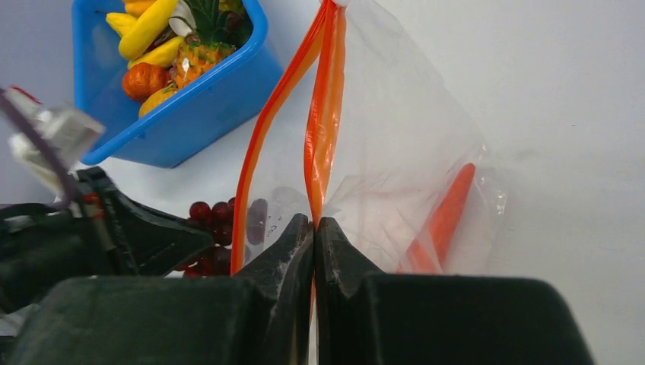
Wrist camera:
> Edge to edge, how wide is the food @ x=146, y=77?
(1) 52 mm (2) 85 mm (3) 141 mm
1
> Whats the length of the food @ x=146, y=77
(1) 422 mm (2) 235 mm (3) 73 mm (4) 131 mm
3
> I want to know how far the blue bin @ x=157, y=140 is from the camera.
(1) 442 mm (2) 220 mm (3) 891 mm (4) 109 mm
1
